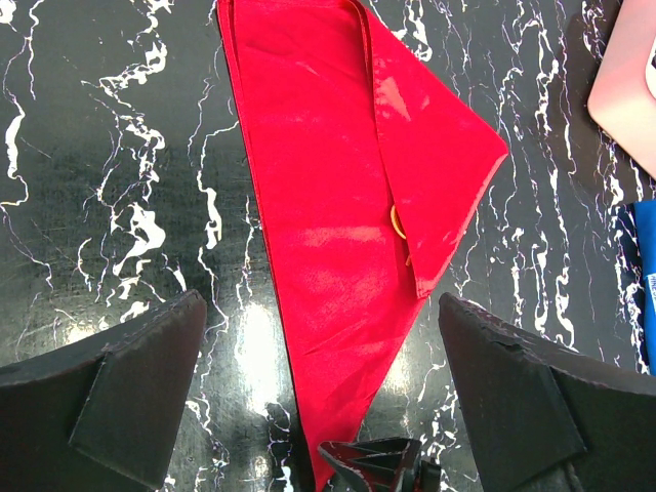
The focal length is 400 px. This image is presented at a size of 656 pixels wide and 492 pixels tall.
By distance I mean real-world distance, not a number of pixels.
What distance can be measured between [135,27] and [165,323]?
0.331m

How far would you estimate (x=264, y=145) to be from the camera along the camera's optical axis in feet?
1.200

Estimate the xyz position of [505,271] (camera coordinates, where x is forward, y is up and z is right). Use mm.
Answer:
(462, -25, 205)

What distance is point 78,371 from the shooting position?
72 millimetres

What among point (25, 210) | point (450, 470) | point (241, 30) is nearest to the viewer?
point (25, 210)

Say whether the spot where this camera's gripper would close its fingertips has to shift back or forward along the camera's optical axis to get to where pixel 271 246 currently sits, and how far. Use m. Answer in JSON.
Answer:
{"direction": "forward", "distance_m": 0.208}

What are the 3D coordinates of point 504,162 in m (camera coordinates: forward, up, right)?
(0.481, 0.106, 0.212)

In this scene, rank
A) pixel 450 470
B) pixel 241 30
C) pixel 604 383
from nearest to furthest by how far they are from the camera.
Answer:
pixel 604 383, pixel 241 30, pixel 450 470

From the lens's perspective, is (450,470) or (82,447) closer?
(82,447)

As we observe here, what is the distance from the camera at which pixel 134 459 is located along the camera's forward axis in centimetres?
9.3

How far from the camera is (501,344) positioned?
99mm

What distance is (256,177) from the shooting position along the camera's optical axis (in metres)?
0.359

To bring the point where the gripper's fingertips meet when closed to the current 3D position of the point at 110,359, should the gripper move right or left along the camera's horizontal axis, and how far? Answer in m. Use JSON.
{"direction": "left", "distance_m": 0.043}

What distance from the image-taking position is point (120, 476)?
0.087m

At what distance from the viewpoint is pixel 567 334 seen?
48.9cm

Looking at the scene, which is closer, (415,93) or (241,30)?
(241,30)

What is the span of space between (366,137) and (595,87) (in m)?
0.372

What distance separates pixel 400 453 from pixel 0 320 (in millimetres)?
305

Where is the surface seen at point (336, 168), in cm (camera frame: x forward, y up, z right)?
(39.1, 7.9, 0.7)

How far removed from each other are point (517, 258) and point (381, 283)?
19.0cm

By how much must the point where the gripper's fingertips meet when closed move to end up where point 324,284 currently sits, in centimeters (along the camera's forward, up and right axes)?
(22.2, -1.3, -0.3)

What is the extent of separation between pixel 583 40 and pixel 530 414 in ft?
2.207

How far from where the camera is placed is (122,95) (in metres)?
0.325

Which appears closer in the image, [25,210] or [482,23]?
[25,210]

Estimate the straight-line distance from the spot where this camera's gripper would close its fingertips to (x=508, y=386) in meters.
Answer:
0.072

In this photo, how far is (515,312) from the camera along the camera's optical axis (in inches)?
18.14

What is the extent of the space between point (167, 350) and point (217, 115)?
28.9cm
